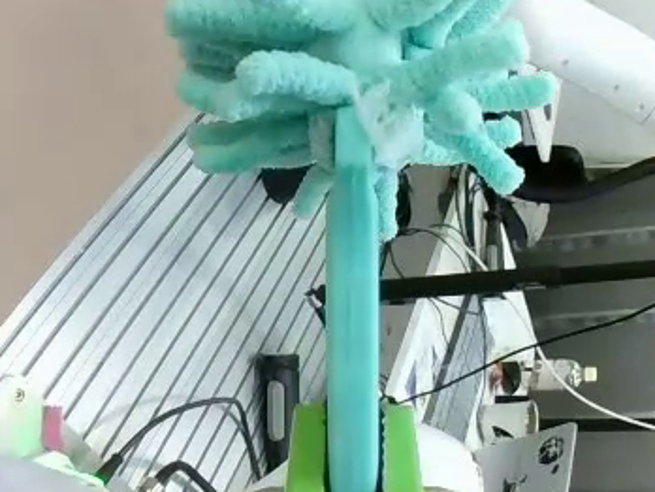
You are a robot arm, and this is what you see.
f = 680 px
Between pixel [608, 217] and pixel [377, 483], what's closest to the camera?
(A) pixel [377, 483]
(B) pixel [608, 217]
(A) pixel [377, 483]
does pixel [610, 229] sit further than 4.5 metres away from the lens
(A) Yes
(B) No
(B) No
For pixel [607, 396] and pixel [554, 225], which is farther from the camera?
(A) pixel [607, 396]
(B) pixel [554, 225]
(B) pixel [554, 225]
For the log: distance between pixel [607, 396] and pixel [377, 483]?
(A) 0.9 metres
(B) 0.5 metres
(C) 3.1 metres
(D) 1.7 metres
(C) 3.1 metres
